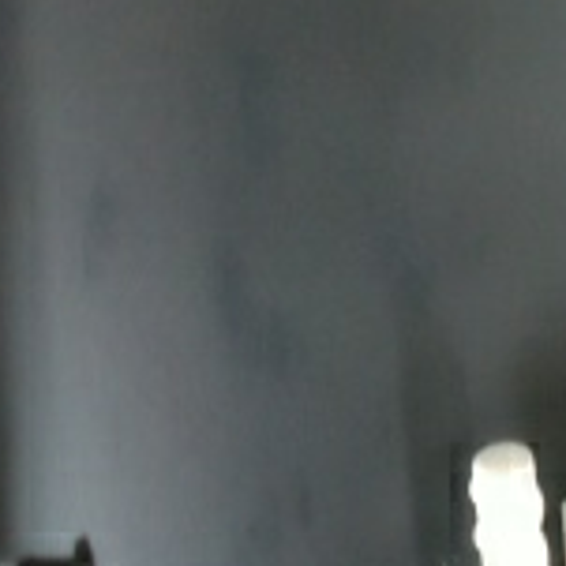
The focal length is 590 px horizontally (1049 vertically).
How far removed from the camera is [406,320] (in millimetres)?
137

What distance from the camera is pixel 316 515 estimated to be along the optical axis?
0.474 feet

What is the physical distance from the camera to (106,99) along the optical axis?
13.6 cm

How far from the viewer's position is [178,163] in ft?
0.45

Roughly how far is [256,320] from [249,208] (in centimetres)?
1.5

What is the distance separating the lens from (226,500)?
0.14m

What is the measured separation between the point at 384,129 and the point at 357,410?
0.124ft

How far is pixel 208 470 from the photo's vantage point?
5.69 inches

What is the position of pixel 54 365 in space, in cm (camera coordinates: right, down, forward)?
(-5.5, 1.1, 14.4)

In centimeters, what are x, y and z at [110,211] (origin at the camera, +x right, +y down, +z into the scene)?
(-4.0, -0.9, 13.9)

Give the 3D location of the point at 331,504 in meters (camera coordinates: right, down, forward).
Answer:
(0.012, 0.030, 0.144)

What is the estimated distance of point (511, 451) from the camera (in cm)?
12.7

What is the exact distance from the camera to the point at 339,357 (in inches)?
5.49

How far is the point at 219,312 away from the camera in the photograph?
0.459ft

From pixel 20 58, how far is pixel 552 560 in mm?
141

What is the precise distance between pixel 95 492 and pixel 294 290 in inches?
2.23

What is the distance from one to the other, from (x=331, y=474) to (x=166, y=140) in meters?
0.06

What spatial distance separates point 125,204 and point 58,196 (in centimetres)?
1.6
